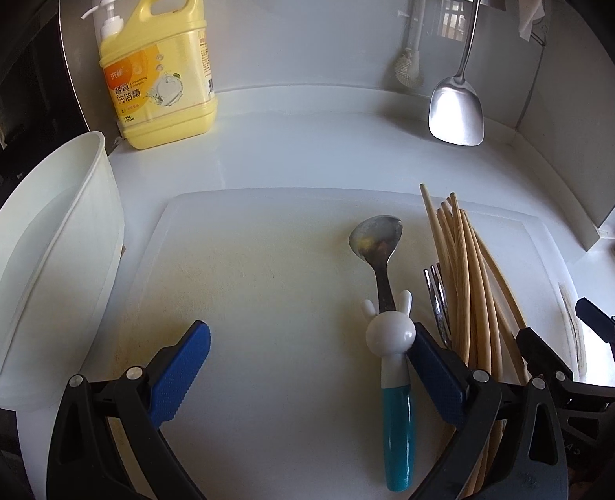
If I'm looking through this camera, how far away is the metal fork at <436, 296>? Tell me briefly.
4.4 inches or so.
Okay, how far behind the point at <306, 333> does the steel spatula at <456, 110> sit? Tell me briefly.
About 4.5 inches.
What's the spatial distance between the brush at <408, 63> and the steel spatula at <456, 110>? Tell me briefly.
Somewhere around 3.7 inches.
